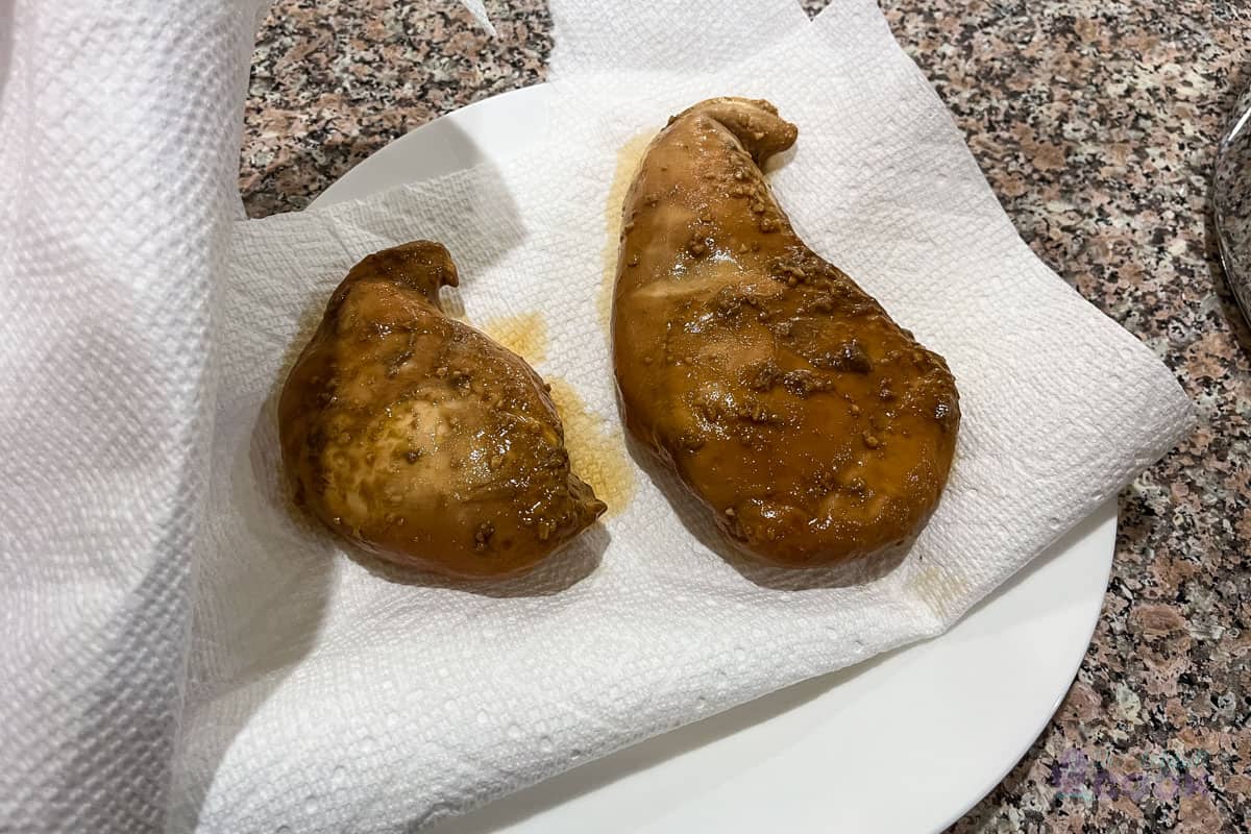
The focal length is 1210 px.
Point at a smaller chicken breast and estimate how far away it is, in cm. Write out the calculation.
Position in the image: (426, 431)
Edge pixels: (329, 302), (532, 565)
Size in the image = √((532 − 329)² + (565 − 302)²) = 332 px
Real size ≈ 9.6 cm
Distance = focal length × real size ÷ size in the image = 1210 × 9.6 ÷ 332 = 35.0 cm
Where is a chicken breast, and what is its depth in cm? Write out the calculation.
Position in the image: (769, 357)
Edge pixels: (657, 139), (871, 552)
Size in the image = √((871 − 657)² + (552 − 139)²) = 465 px
Real size ≈ 14.1 cm
Distance = focal length × real size ÷ size in the image = 1210 × 14.1 ÷ 465 = 36.7 cm
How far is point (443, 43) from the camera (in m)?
0.509
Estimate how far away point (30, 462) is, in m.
0.285
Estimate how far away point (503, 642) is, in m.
0.339
